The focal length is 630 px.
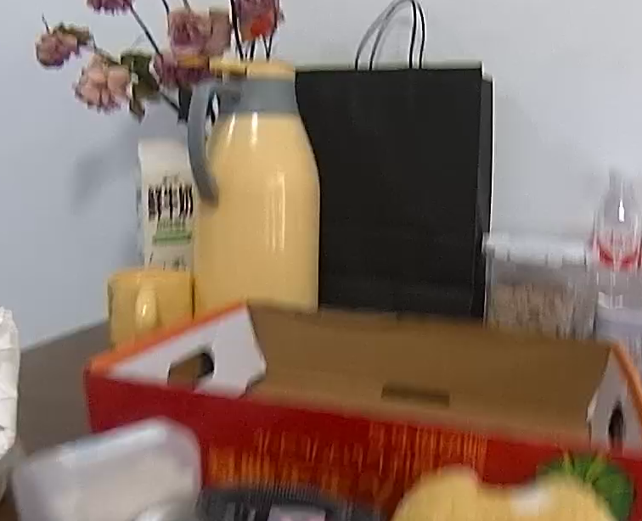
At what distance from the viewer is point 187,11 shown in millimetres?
692

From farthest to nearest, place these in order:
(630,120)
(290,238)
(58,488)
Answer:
(630,120), (290,238), (58,488)

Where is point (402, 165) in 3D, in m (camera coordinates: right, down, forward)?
(0.093, -0.113, 0.736)

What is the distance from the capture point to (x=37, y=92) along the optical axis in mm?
1077

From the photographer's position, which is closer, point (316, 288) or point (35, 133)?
point (316, 288)

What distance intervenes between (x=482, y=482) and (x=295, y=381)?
0.291 meters

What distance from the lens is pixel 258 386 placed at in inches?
21.49

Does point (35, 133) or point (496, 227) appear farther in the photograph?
point (35, 133)

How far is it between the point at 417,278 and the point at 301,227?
0.514 ft

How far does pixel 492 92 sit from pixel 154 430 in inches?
23.80

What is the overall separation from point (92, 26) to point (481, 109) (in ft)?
2.301

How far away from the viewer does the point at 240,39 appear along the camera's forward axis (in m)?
0.733

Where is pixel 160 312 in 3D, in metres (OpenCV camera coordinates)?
(-0.167, 0.051, 0.648)

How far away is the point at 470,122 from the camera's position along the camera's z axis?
0.692 metres

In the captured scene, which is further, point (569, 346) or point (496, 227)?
point (496, 227)

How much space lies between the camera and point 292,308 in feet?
1.838

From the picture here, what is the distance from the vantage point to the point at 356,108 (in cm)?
75.8

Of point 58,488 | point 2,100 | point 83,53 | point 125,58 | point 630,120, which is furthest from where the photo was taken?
point 2,100

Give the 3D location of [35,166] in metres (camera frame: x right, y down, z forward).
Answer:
(-0.527, -0.198, 1.095)

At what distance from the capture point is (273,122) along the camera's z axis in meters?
0.665

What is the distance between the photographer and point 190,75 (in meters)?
0.729

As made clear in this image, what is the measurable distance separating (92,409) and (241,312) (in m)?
0.212

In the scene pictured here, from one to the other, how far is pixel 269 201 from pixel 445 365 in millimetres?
255
